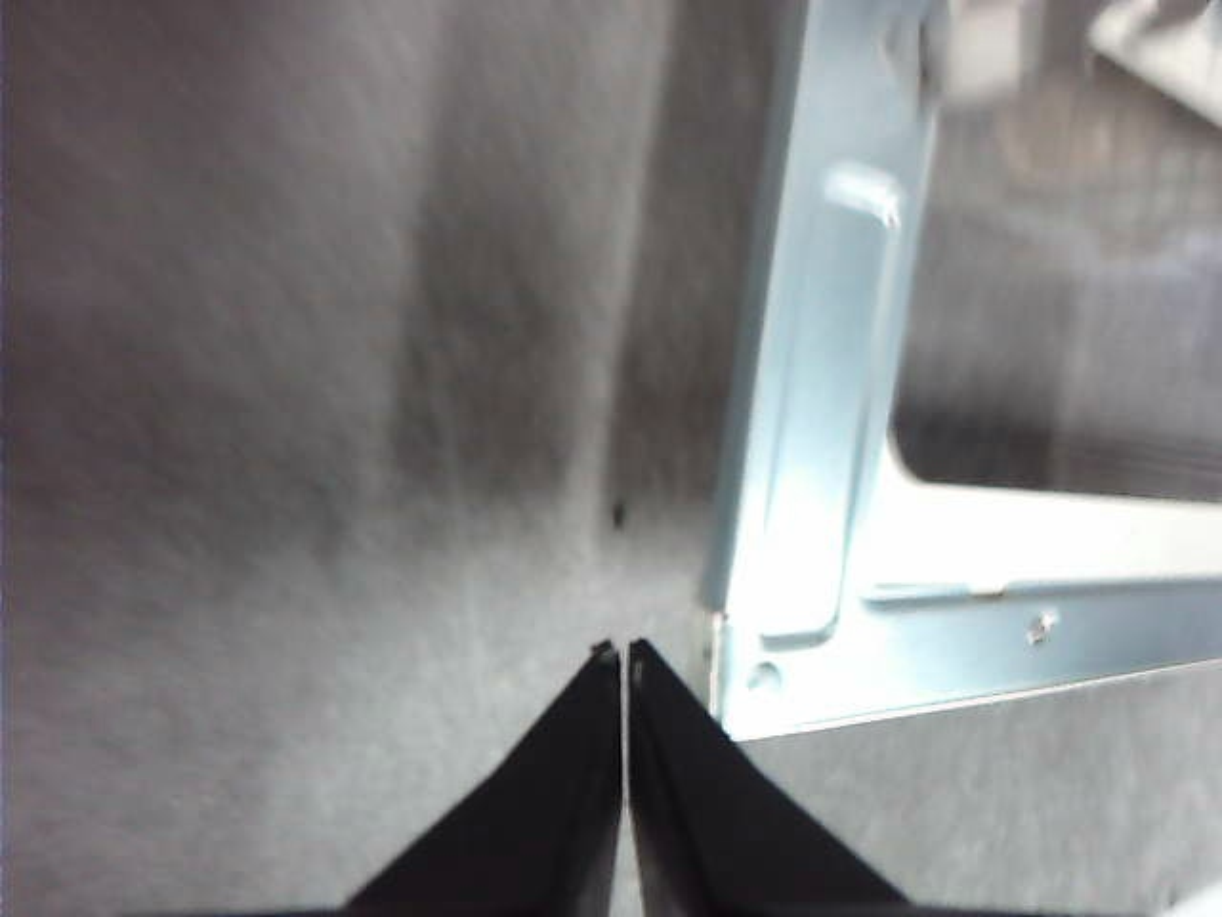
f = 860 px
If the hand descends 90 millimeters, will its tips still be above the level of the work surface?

No

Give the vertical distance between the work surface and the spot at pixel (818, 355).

41 millimeters

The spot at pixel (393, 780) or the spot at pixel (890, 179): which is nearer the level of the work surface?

The spot at pixel (393, 780)

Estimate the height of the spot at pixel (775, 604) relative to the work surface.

42 millimeters

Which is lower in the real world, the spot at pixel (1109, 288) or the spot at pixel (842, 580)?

The spot at pixel (1109, 288)

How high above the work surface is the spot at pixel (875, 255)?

41 millimeters

